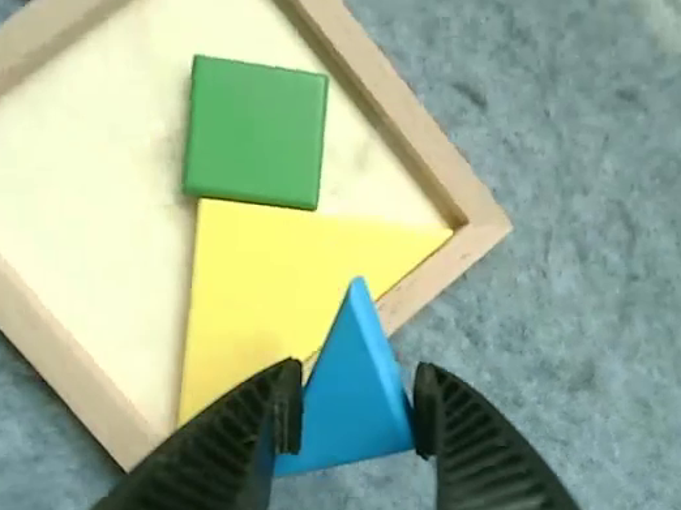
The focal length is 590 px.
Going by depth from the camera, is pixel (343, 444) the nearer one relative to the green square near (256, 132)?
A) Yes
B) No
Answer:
A)
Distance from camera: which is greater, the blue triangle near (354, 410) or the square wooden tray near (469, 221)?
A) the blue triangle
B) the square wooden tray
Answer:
B)
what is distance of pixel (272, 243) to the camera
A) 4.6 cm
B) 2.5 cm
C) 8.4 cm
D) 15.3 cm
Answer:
D)
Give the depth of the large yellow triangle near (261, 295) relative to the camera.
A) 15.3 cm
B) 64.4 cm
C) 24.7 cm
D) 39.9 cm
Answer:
A)
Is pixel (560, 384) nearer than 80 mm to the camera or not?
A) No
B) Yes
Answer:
A)
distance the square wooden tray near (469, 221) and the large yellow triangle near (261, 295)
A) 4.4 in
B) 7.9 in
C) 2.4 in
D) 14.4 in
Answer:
C)
